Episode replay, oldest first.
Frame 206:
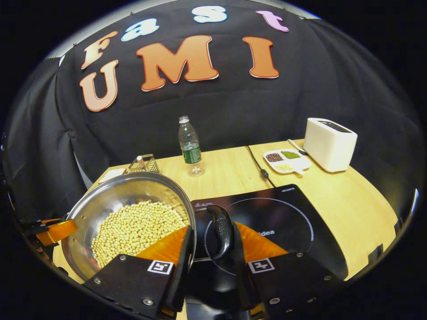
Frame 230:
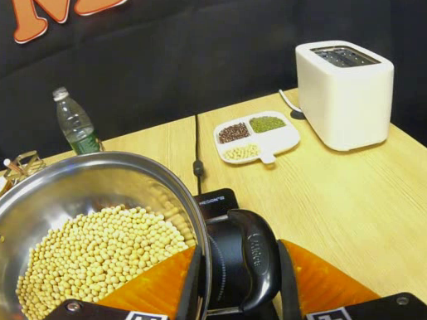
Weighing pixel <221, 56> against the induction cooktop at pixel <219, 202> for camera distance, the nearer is the induction cooktop at pixel <219, 202>.
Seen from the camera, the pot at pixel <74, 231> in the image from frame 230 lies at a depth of 249 millimeters.
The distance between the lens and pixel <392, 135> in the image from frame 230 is 382 millimeters.
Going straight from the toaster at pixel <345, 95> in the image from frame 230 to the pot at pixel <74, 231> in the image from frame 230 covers 384 millimeters.
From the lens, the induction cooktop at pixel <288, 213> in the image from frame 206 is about 225 millimeters away.
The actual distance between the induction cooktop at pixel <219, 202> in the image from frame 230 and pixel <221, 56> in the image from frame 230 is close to 468 millimeters.
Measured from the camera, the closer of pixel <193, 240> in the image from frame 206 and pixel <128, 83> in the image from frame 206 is pixel <193, 240> in the image from frame 206.
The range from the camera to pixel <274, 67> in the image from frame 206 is 489 millimeters.
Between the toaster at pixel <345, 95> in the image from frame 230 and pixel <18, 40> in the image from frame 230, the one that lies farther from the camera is pixel <18, 40> in the image from frame 230.
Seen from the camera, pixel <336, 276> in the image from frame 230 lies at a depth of 96 millimeters.
